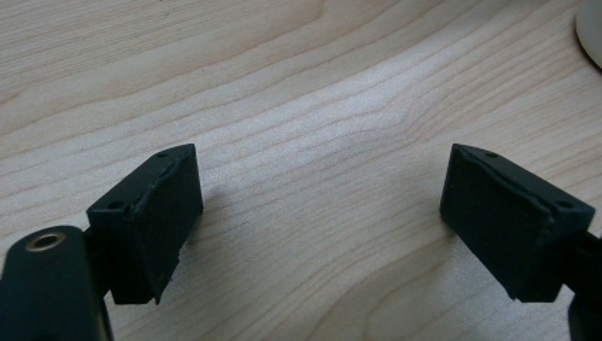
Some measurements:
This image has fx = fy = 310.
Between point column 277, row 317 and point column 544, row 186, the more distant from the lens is point column 277, row 317.
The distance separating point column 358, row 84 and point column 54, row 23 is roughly 13.5 centimetres.
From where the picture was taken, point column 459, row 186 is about 8.5 centimetres away.
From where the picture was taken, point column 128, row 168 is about 10.7 centimetres away.
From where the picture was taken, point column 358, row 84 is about 12.3 centimetres away.
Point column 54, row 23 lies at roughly 13.4 centimetres from the camera.
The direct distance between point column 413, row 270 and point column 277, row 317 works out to 4.3 centimetres.
